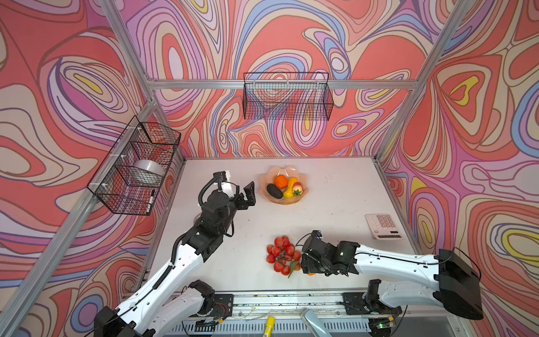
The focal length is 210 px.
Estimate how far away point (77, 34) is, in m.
0.606
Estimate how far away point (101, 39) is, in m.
0.696
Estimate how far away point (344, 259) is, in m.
0.563
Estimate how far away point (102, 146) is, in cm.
69.0
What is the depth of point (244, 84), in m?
0.896
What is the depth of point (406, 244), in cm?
89.9
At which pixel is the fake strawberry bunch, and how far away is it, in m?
(285, 257), 0.828 m
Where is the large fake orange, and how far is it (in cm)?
(281, 180), 105.1 cm
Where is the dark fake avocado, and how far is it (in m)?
(276, 191), 1.030 m
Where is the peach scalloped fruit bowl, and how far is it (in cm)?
(265, 179), 109.4 cm
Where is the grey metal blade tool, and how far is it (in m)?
(309, 316), 0.683 m
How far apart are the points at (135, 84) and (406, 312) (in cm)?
135.7
